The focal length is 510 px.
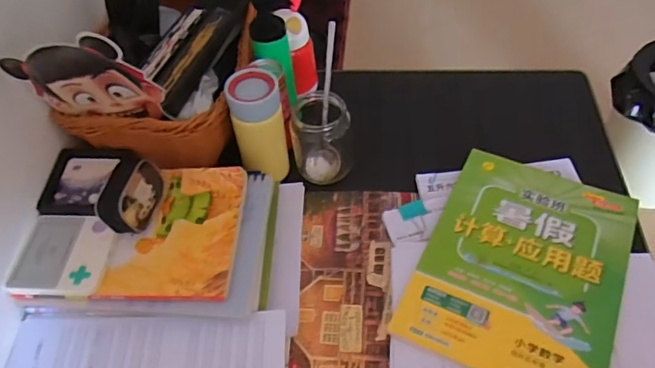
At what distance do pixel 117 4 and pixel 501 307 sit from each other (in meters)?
0.619

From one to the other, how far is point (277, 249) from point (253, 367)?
0.144m

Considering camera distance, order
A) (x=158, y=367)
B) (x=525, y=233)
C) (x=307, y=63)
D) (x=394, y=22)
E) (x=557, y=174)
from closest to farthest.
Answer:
(x=158, y=367)
(x=525, y=233)
(x=557, y=174)
(x=307, y=63)
(x=394, y=22)

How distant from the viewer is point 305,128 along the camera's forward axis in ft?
2.064

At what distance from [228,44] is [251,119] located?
0.158m

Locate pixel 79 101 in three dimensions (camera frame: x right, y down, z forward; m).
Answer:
(-0.282, -0.093, 0.579)

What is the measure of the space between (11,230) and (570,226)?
0.630 m

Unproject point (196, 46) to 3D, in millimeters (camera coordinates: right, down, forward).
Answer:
(-166, -174, 646)

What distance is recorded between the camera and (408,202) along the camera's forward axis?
2.155ft

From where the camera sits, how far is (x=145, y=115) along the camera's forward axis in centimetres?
58.5

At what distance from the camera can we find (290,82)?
0.704 m

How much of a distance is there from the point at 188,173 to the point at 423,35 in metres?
1.010

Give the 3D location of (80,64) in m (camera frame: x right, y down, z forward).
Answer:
(-0.254, -0.123, 0.524)

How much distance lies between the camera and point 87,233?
1.874 ft

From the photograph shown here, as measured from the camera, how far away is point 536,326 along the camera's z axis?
20.75 inches

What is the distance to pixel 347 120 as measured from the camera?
628 millimetres

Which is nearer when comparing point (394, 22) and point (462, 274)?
point (462, 274)

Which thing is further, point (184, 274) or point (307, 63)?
point (307, 63)

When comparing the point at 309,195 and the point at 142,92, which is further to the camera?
the point at 309,195

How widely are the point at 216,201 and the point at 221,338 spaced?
0.155m

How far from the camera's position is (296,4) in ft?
2.342

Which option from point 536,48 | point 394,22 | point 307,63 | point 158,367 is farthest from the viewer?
point 394,22

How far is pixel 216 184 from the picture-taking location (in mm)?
609
